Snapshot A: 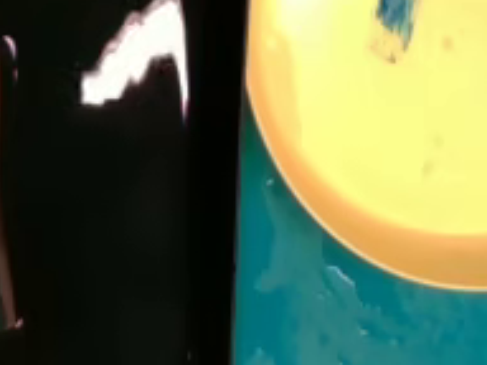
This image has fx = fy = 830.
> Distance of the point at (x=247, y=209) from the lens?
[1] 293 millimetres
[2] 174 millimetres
1
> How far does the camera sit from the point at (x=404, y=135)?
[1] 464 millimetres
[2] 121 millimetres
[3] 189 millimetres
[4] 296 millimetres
4
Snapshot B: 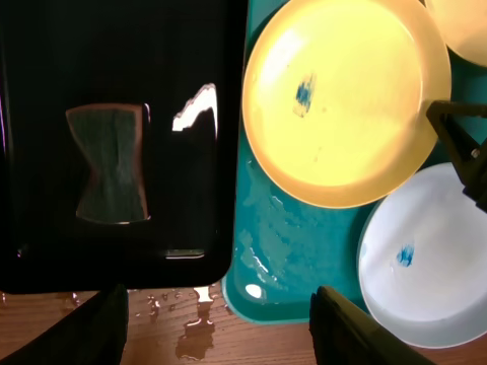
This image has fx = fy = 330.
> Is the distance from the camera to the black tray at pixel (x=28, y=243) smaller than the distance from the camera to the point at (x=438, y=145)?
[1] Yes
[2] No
1
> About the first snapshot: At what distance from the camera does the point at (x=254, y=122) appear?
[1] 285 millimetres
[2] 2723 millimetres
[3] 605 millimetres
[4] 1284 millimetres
1
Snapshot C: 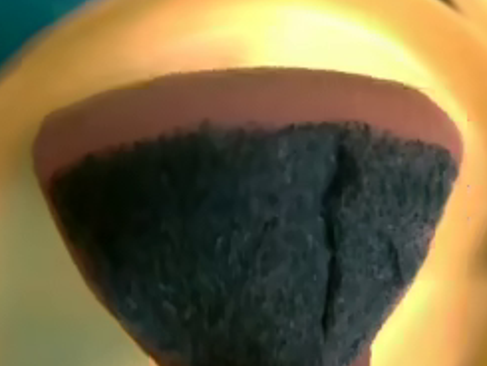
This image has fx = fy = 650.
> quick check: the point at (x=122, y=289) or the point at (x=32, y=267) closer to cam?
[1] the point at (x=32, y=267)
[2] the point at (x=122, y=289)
2
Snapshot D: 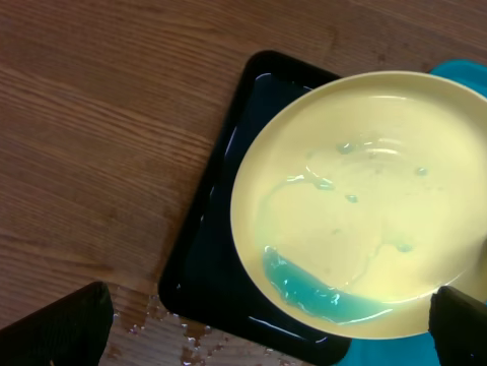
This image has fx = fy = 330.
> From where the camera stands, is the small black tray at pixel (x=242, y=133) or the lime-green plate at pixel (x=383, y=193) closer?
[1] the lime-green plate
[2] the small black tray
1
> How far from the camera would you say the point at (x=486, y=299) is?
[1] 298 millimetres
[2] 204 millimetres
2
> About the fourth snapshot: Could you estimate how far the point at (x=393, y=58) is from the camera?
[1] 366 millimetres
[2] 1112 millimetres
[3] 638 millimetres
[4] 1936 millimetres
1
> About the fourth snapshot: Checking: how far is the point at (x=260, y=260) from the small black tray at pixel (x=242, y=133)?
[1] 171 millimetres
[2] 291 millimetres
1
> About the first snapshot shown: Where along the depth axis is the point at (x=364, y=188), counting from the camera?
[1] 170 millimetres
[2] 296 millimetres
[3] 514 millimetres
2
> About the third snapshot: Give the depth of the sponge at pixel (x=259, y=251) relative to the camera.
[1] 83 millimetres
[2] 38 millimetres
1
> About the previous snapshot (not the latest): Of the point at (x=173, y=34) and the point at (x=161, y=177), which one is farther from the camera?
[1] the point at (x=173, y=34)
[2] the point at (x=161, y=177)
1
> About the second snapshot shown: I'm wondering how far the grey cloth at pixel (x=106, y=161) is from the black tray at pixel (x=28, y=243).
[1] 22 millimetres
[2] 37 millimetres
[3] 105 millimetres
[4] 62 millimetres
3
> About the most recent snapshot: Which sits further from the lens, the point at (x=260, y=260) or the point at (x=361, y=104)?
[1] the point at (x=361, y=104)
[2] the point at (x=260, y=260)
2
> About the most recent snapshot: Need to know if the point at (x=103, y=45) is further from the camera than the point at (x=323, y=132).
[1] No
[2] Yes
2
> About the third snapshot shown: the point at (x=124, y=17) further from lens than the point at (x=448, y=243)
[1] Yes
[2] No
2
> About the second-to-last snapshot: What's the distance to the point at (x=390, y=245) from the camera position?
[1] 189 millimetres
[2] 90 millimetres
2
